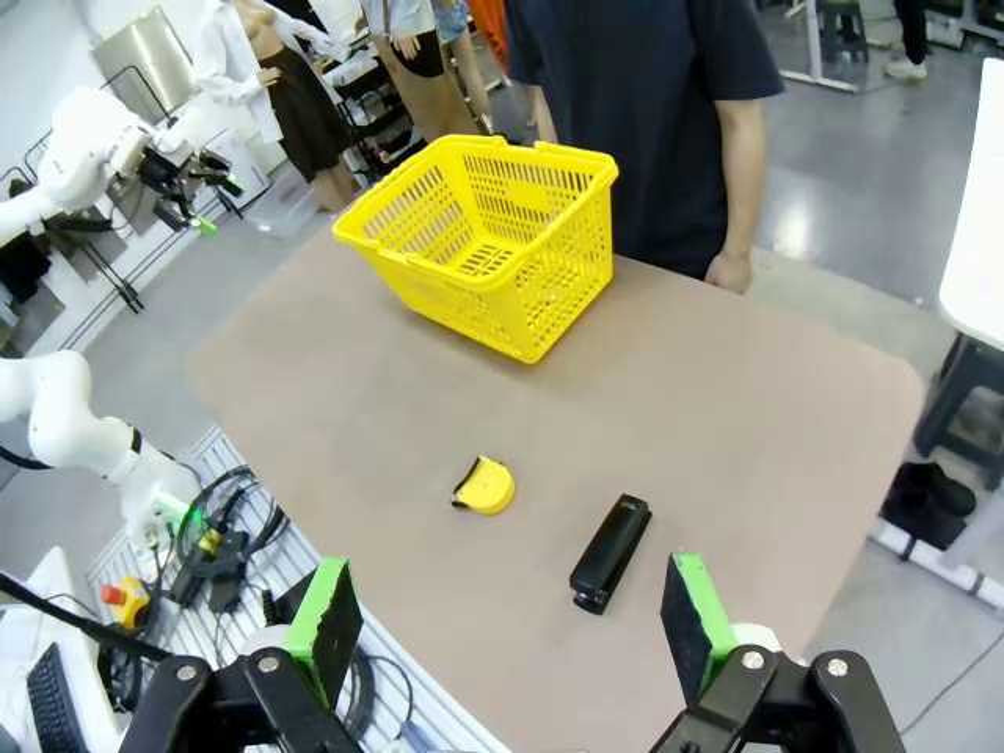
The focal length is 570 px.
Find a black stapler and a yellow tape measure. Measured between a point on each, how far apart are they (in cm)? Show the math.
Black stapler: pixel (611, 552), depth ≈ 51.3 cm
Yellow tape measure: pixel (483, 485), depth ≈ 62.4 cm
Difference in the image plane ≈ 13.2 cm
Depth difference = 62.4 - 51.3 = 11.1 cm
Distance = √(difference in the image plane² + depth difference²) = √(13.2² + 11.1²) = 17.2 cm
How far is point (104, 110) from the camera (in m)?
0.599
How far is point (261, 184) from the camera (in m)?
4.104
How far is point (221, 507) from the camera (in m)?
0.956
